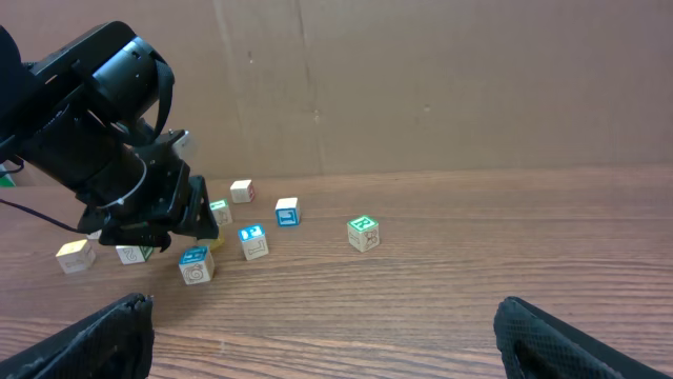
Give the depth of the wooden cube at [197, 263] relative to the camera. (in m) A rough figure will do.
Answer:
~0.39 m
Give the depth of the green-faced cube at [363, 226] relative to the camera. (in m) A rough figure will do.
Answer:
~0.42 m
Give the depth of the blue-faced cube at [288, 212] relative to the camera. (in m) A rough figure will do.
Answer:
~0.49 m
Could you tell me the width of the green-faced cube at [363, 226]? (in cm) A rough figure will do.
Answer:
~4 cm
